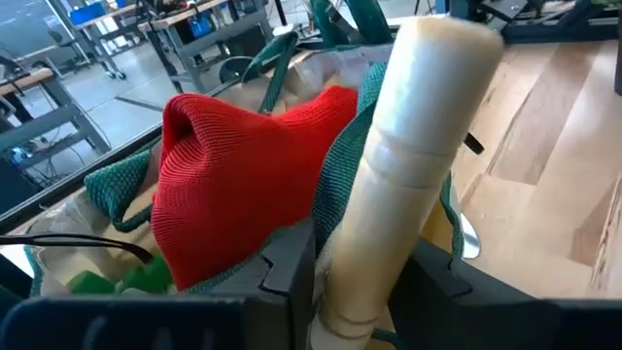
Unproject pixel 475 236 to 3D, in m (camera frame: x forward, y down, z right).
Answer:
(0.235, 0.044, 0.122)

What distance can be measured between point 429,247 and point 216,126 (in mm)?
76

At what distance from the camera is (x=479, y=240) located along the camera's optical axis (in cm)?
23.1

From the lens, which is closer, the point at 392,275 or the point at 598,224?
the point at 392,275

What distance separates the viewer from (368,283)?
74 mm

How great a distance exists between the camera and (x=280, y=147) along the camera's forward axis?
11.9 cm

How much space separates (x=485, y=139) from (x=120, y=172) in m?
0.32

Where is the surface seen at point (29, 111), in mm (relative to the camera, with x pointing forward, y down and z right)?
(2708, -577, -2466)

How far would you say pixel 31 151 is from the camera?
258.0 cm

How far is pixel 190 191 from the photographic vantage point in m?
0.10

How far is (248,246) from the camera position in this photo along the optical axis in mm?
113

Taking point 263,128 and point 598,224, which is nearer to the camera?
point 263,128

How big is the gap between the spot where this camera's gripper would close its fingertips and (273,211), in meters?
0.03

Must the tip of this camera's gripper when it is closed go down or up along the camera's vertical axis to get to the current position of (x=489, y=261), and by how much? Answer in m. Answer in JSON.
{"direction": "down", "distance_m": 0.039}

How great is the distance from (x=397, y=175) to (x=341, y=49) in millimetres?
143

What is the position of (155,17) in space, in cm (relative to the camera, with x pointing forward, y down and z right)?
(318.6, -164.2, -161.6)

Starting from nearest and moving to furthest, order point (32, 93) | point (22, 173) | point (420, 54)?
point (420, 54) < point (22, 173) < point (32, 93)

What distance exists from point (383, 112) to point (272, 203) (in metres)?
0.07

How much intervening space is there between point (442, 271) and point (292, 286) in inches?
1.26

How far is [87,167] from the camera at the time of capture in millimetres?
501

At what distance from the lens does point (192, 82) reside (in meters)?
3.41

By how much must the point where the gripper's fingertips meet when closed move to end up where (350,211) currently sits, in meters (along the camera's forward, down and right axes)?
(-0.037, -0.011, -0.002)

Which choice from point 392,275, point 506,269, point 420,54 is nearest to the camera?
point 420,54

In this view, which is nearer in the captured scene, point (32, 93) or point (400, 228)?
point (400, 228)

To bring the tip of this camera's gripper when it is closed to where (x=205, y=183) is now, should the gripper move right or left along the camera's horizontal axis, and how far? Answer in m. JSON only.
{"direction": "left", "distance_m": 0.045}

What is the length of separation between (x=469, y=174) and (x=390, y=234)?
0.835 ft

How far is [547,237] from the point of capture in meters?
0.22
